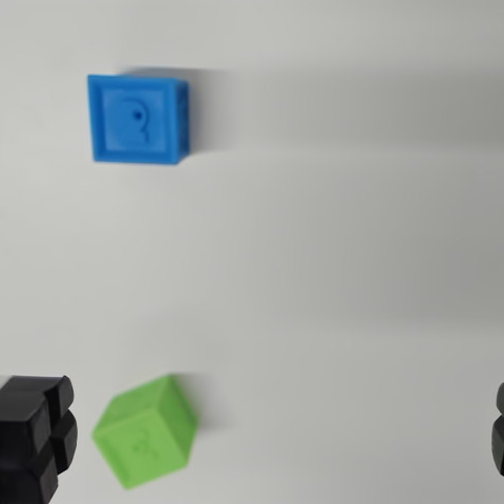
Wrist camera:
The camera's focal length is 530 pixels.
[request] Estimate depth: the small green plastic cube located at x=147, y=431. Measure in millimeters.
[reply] about 399 mm
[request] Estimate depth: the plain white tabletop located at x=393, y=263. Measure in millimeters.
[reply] about 422 mm
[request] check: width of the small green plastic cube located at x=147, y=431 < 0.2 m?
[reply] yes
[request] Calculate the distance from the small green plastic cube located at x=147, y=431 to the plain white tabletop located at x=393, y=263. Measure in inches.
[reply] about 8.9 in
